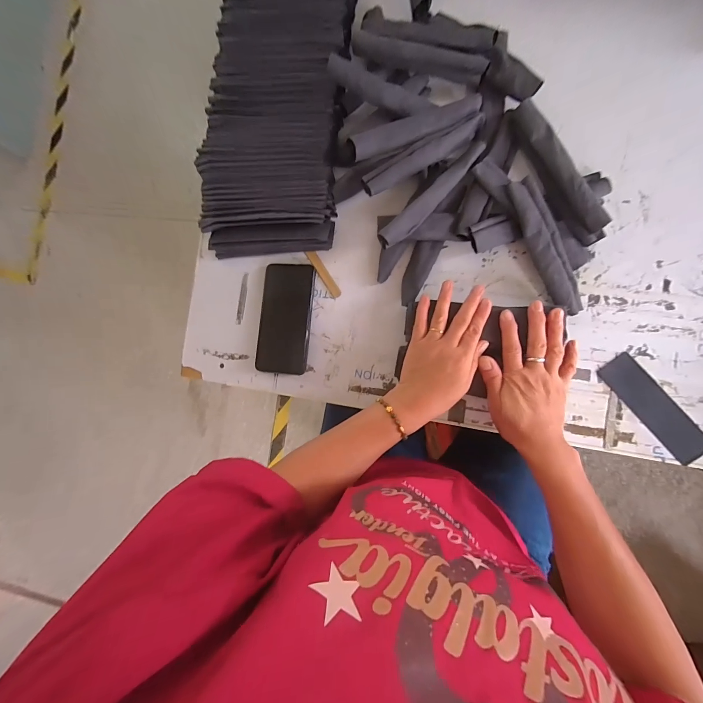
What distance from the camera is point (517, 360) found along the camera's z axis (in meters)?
0.39

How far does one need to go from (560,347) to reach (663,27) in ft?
1.47

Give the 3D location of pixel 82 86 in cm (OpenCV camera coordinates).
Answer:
(-129.9, -127.9, 154.7)

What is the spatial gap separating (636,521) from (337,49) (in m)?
1.52

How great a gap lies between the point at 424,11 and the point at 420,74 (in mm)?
89

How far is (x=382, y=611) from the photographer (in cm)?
20.1

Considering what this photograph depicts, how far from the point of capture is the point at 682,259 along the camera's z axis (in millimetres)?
410

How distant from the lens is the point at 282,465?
0.37 m

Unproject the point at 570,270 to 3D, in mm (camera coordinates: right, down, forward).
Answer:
(278, -103, 408)

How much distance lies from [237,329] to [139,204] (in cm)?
199.8

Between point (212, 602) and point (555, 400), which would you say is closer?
point (212, 602)

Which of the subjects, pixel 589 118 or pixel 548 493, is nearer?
pixel 548 493

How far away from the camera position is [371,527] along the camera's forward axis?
10.32 inches

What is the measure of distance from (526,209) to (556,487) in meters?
0.33

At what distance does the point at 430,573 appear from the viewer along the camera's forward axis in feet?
0.75

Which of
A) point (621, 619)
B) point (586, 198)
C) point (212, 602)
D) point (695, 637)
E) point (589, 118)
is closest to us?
point (212, 602)

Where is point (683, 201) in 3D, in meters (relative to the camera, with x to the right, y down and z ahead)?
(0.422, -0.191, 0.409)

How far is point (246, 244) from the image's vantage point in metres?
0.49

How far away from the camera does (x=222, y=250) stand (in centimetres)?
50.7

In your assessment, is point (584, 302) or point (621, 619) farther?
point (584, 302)

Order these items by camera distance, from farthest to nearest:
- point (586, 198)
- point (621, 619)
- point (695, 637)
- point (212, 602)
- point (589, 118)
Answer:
point (695, 637) > point (589, 118) > point (586, 198) > point (621, 619) > point (212, 602)

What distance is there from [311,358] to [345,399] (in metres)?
0.08

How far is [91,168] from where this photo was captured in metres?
1.68
